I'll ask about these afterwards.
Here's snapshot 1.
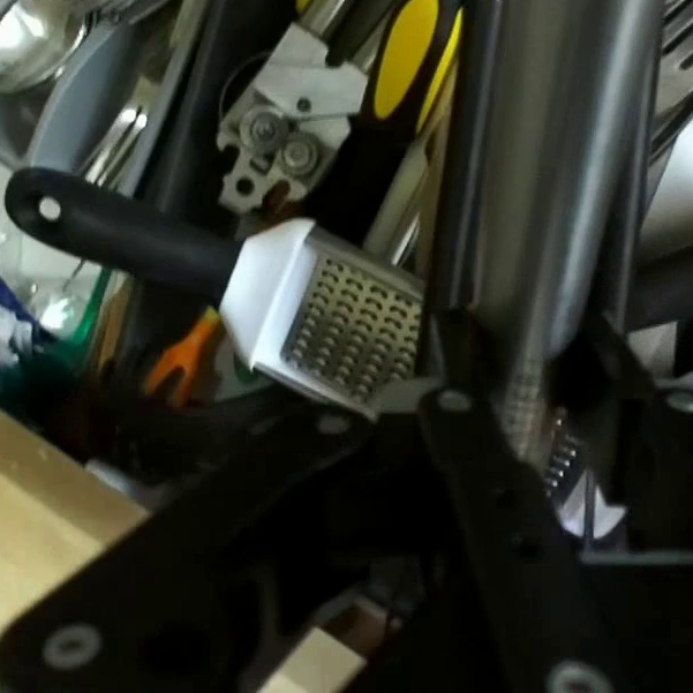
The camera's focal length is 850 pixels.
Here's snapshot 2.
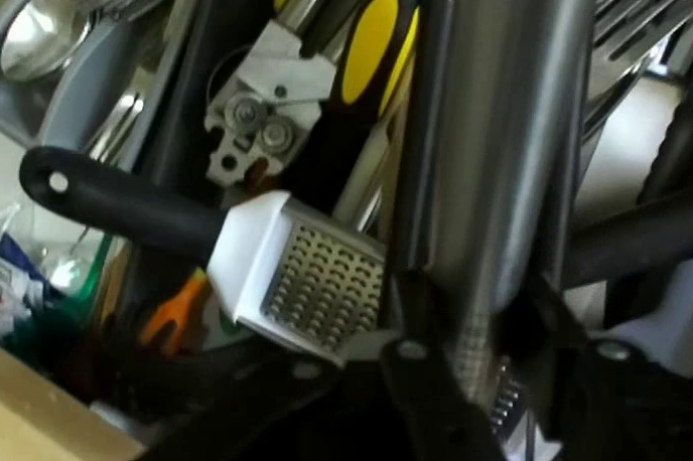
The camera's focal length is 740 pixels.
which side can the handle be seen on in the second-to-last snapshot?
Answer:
left
